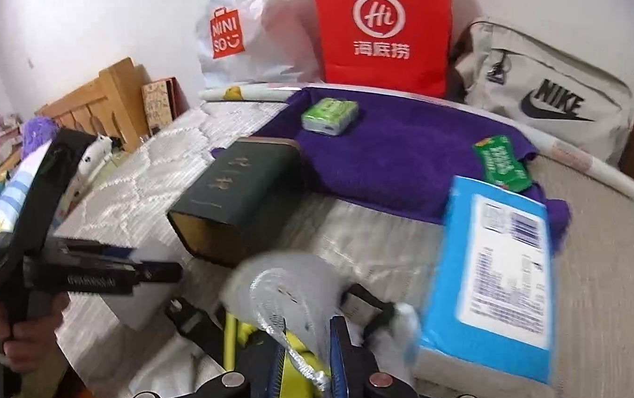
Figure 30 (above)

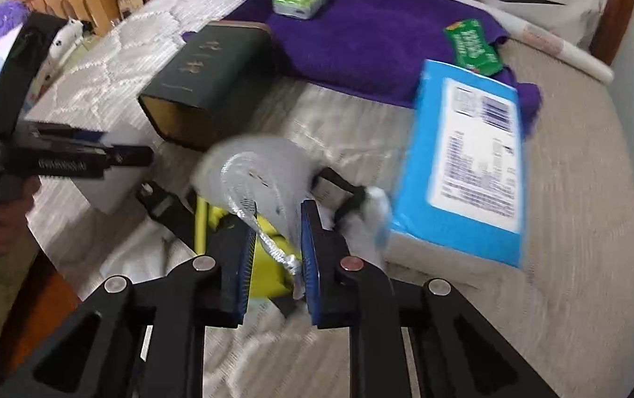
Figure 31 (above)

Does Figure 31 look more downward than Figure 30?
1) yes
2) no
1

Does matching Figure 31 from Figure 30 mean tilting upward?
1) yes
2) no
2

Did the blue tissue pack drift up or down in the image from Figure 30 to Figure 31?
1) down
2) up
2

